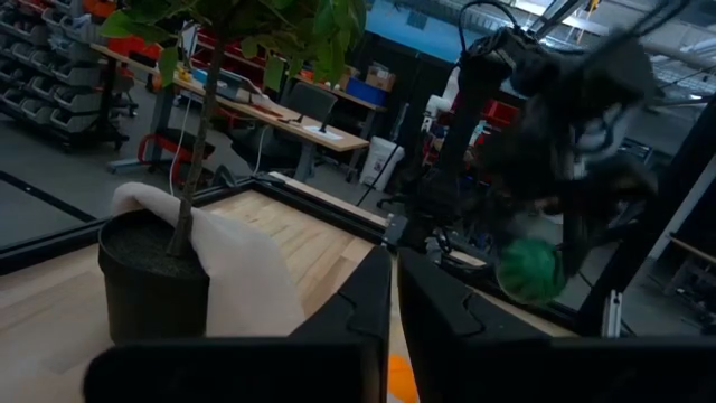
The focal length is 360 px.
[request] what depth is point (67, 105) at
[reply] 302.6 cm
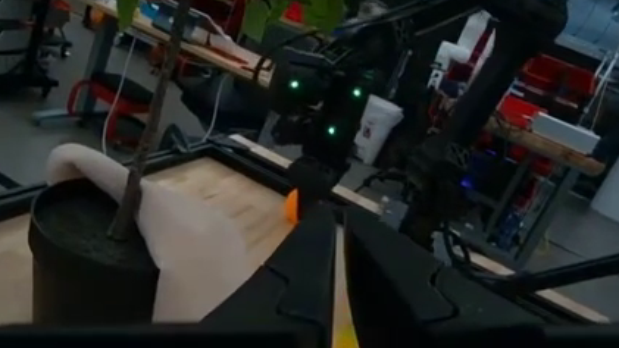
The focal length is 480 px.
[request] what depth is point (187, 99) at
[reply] 346.7 cm
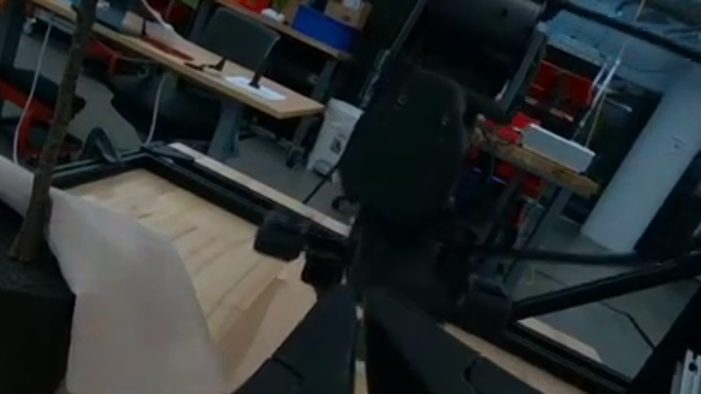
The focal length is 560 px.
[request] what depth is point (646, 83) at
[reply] 520.8 cm
